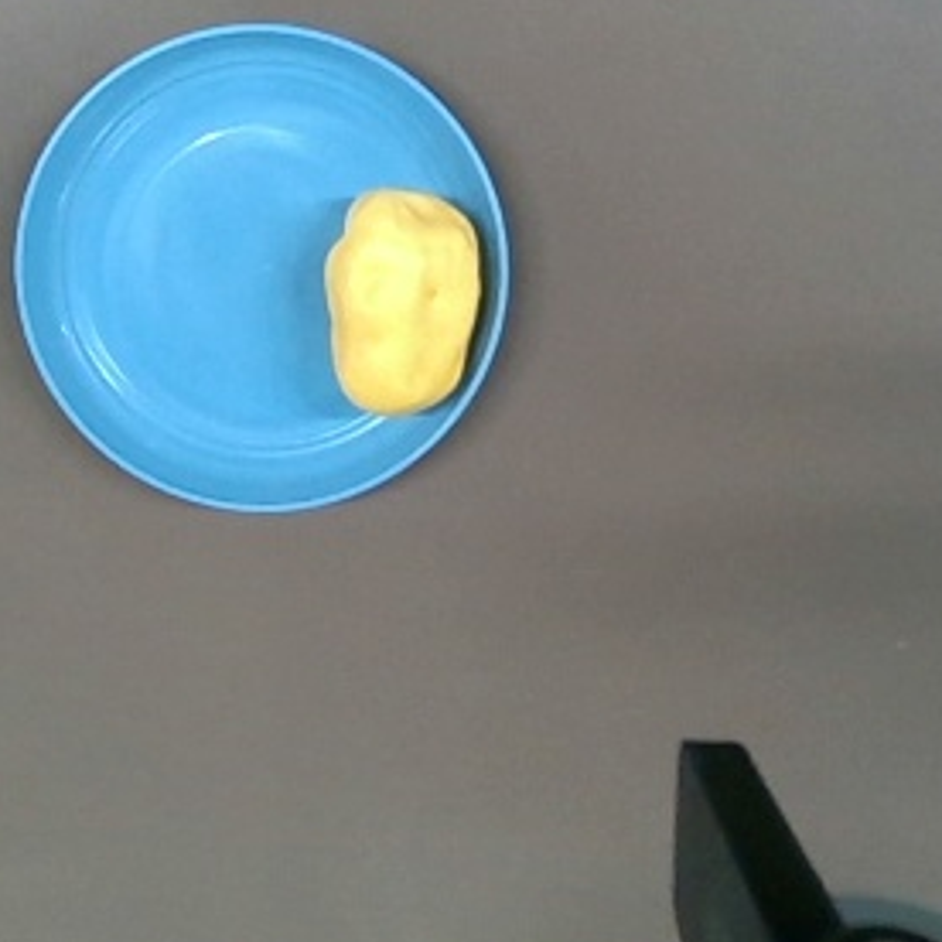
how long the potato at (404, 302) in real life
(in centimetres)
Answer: 8.7 cm
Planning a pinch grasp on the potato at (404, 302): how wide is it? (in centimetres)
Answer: 6.0 cm
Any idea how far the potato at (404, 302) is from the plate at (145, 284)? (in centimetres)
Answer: 11.7 cm
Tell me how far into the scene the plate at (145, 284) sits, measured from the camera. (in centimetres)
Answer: 55.4 cm
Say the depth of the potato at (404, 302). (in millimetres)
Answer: 508 mm
